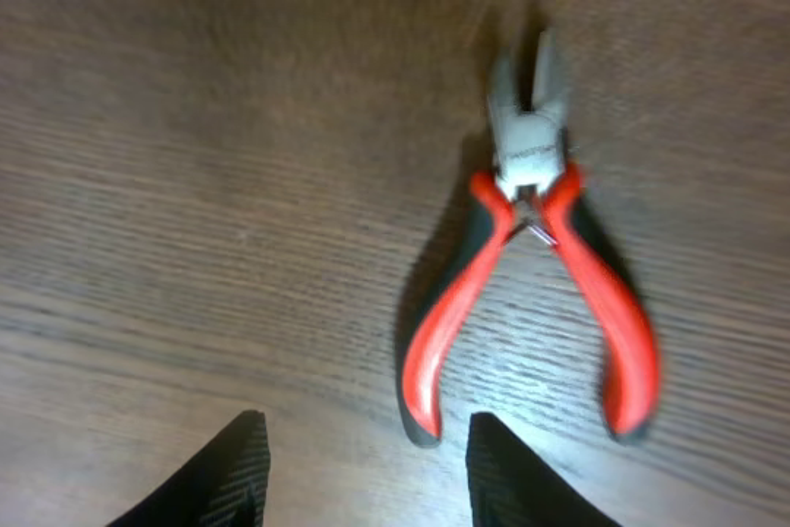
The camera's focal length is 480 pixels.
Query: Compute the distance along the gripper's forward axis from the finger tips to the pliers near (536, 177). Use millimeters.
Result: 31
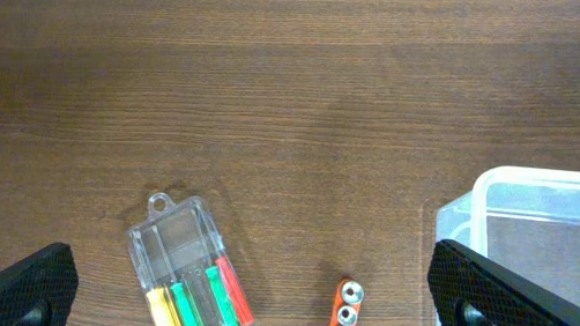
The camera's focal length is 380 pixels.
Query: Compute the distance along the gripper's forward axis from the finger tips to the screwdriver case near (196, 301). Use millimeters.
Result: 136
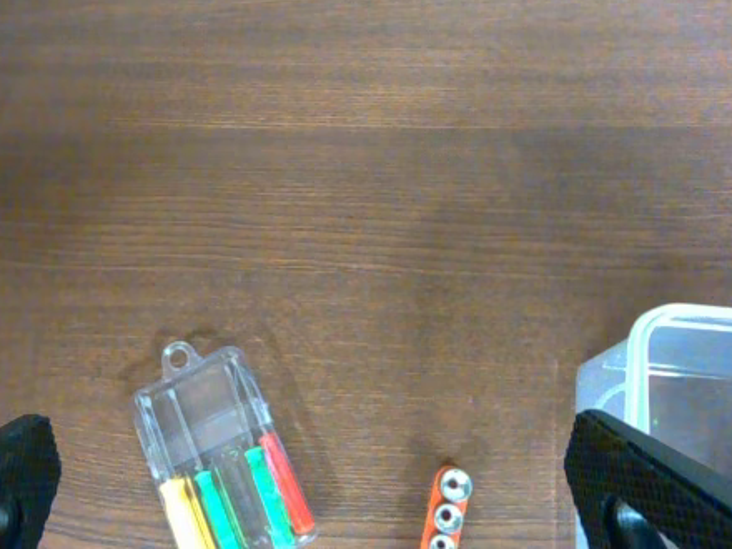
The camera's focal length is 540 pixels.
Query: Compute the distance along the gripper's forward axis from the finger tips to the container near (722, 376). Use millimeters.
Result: 167
